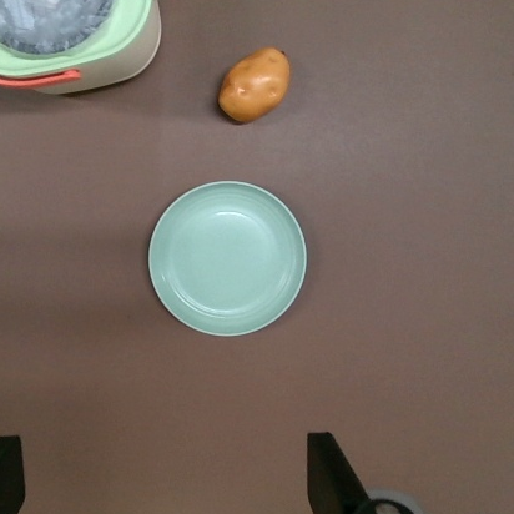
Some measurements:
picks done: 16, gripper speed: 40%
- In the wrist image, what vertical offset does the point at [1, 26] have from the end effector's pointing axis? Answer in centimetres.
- 22.5 cm up in the wrist view.
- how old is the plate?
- can't tell from a photo
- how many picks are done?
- 16 picks
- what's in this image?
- A top-down view of a brown surface with a pale green plate, a potato, part of a bin-like container with a plastic liner, and dark gripper parts at the bottom edge.
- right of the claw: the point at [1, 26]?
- no
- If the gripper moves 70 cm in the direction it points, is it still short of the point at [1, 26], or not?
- no
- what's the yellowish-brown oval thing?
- It looks like a potato.
